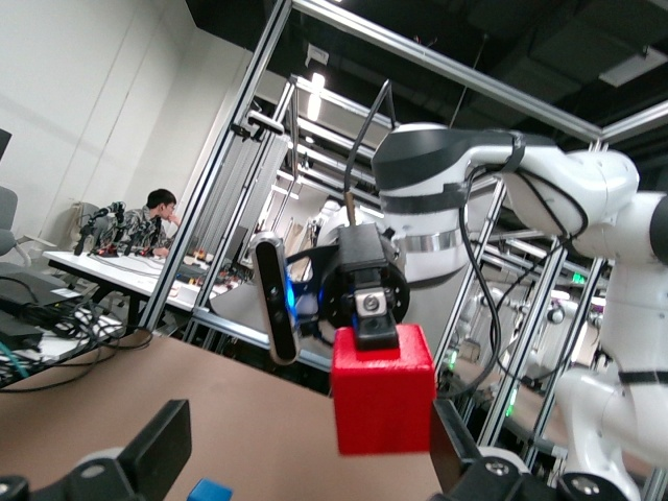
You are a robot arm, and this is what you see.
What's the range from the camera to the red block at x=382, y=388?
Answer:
That's 23.0 centimeters.
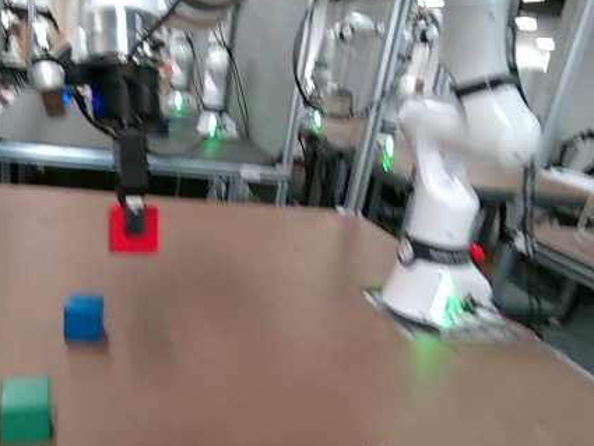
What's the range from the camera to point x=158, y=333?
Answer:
That's 80.1 centimeters.
